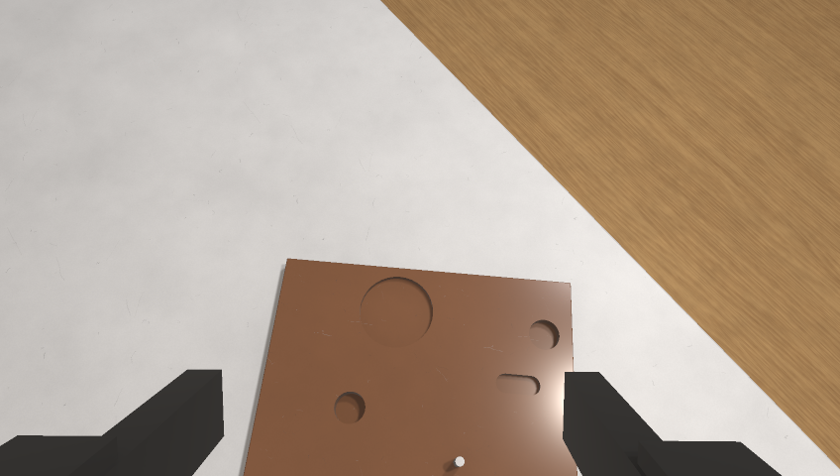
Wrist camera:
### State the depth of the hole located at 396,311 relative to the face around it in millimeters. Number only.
4

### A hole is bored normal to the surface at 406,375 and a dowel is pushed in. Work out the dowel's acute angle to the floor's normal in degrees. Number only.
0

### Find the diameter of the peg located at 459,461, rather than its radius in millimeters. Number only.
5

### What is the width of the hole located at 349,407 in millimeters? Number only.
18

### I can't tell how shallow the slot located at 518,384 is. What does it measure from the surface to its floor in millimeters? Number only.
4

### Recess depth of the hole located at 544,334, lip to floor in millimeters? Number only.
6

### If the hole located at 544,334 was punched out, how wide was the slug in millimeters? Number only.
19

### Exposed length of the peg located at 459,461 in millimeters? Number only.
13

